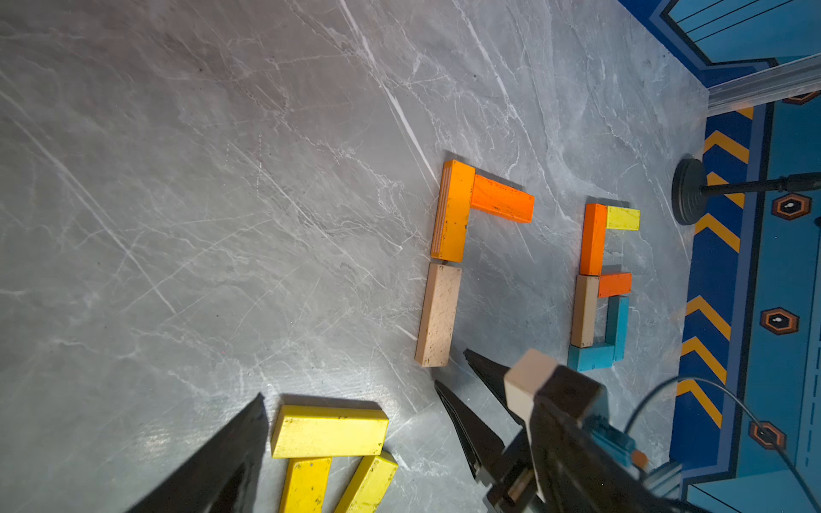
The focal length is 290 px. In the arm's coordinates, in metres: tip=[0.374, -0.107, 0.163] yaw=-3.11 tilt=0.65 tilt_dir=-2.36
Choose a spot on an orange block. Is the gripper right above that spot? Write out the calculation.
Orange block: pixel (502, 202)
Going straight down, the gripper lands at: (310, 315)
Offset right in the image ~ 0.190 m
Offset up in the image ~ 0.090 m
Image right, in the arm's axes = (cos(yaw), sin(yaw)) = (cos(-3.11), sin(-3.11)) = (-1.000, -0.032)
Image up, in the arm's axes = (-sin(yaw), cos(yaw)) = (0.032, -1.000)
Move = offset right * image right + offset up * image up = 0.190 * (-1.000, -0.032) + 0.090 * (0.032, -1.000) = (-0.187, -0.096) m
Goal = tip + move = (0.374, -0.107) + (-0.187, -0.096) = (0.187, -0.203) m
Length of the move = sqrt((-0.187)**2 + (-0.096)**2) = 0.210 m
Lined up (within 0.02 m)? 0.210 >= 0.02, so no
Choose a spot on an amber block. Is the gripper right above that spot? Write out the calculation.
Amber block: pixel (453, 211)
Going straight down, the gripper lands at: (310, 315)
Offset right in the image ~ 0.127 m
Offset up in the image ~ 0.079 m
Image right, in the arm's axes = (cos(yaw), sin(yaw)) = (cos(-3.11), sin(-3.11)) = (-1.000, -0.032)
Image up, in the arm's axes = (-sin(yaw), cos(yaw)) = (0.032, -1.000)
Move = offset right * image right + offset up * image up = 0.127 * (-1.000, -0.032) + 0.079 * (0.032, -1.000) = (-0.124, -0.083) m
Goal = tip + move = (0.374, -0.107) + (-0.124, -0.083) = (0.250, -0.190) m
Length of the move = sqrt((-0.124)**2 + (-0.083)**2) = 0.149 m
Lined up (within 0.02 m)? 0.149 >= 0.02, so no
